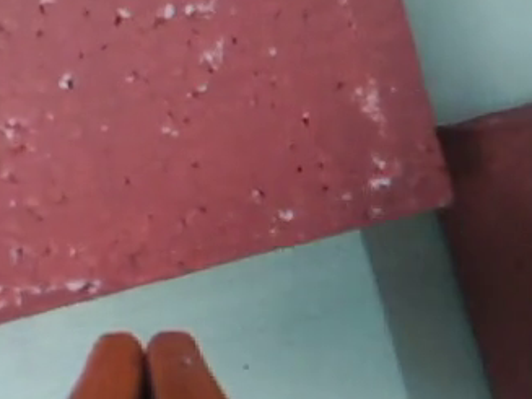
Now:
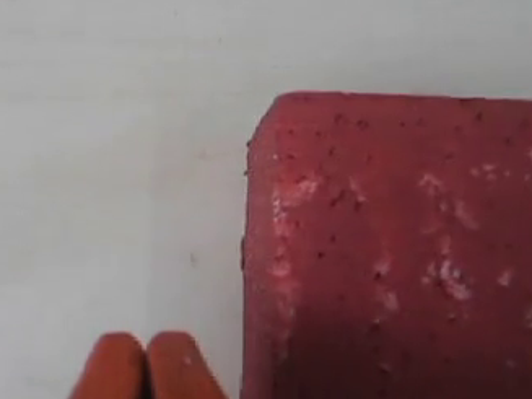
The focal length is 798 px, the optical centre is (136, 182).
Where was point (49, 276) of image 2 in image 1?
out of view
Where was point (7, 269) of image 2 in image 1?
out of view
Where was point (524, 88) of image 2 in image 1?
out of view
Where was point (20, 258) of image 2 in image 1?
out of view
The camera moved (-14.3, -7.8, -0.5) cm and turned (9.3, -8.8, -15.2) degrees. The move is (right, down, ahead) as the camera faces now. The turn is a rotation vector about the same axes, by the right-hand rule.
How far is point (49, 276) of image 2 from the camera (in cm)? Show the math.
In image 1: out of view, so can't triangulate
Depth ≈ 19.9 cm
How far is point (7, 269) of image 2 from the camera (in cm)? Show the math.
In image 1: out of view, so can't triangulate
Depth ≈ 19.9 cm
